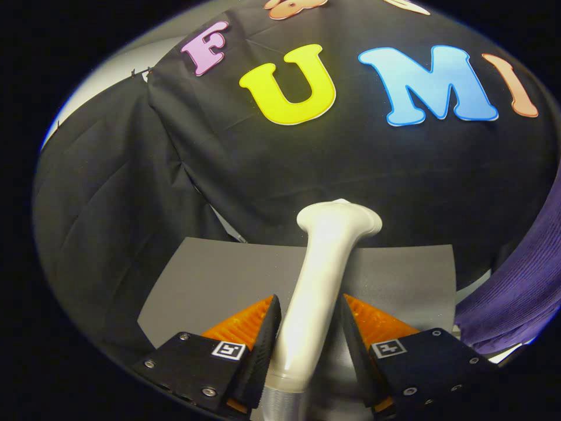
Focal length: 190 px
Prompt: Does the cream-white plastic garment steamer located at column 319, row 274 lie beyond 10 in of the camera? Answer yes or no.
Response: no

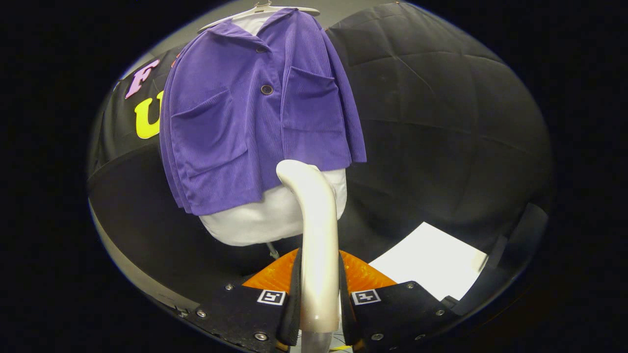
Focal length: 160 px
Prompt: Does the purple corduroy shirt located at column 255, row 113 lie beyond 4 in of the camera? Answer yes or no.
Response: yes

